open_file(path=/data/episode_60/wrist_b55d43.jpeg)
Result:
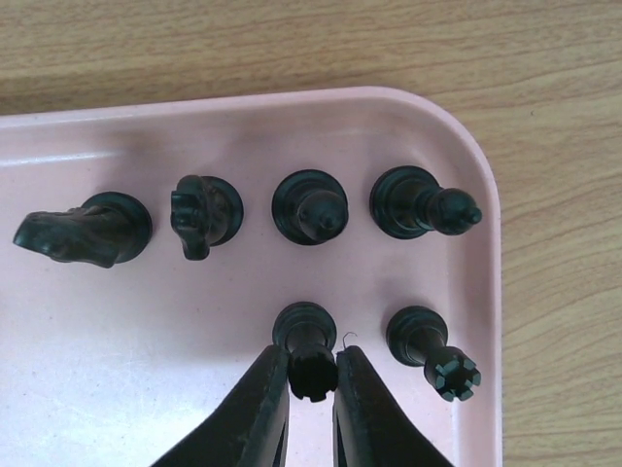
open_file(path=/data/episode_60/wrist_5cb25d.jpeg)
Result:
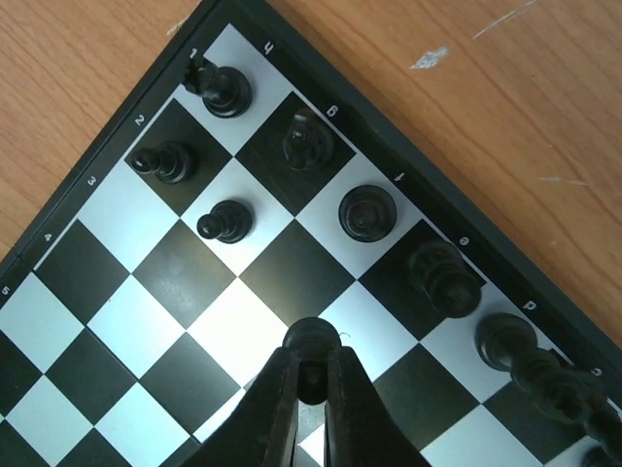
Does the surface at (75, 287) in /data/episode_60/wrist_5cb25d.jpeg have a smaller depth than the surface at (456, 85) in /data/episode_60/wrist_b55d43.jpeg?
no
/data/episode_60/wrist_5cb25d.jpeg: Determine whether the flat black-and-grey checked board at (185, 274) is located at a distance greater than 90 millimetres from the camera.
yes
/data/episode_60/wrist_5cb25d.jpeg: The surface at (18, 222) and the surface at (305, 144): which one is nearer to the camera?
surface at (305, 144)
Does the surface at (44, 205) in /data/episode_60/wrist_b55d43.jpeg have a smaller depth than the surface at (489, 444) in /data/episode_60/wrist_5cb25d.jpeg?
yes
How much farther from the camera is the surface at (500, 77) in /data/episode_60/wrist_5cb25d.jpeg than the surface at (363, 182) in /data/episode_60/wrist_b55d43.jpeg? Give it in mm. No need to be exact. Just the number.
33
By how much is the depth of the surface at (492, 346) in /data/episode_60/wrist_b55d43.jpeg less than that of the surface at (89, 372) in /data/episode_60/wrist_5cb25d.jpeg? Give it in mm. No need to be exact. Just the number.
53
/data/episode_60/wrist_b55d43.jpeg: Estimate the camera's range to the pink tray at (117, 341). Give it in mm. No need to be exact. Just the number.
102
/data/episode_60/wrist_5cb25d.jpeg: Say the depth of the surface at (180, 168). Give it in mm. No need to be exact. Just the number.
134
